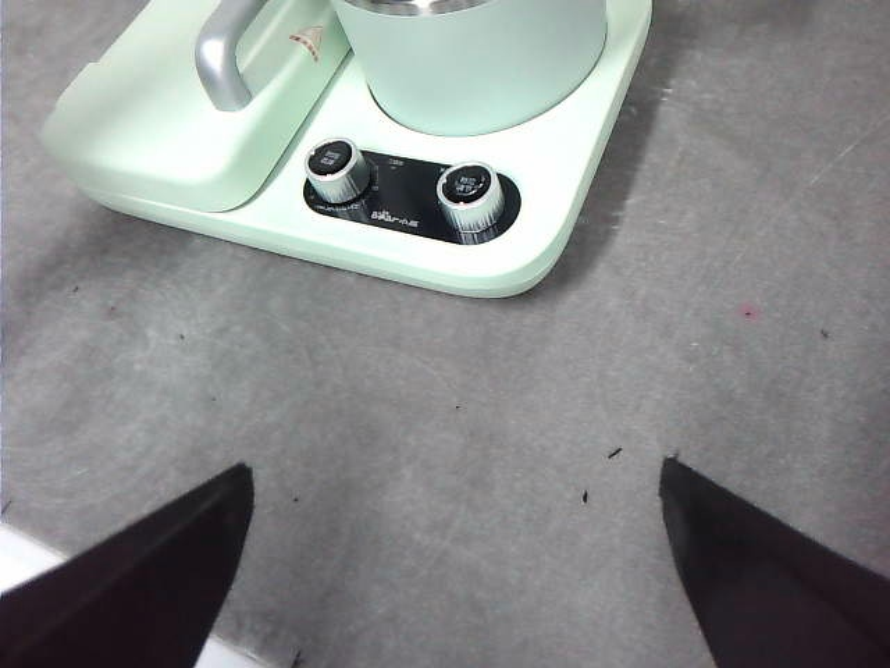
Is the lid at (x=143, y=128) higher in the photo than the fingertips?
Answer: Yes.
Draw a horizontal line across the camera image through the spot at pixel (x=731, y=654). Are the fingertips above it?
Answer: Yes.
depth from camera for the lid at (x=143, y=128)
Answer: About 0.389 metres.
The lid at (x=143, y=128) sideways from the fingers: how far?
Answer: 0.193 metres to the left.
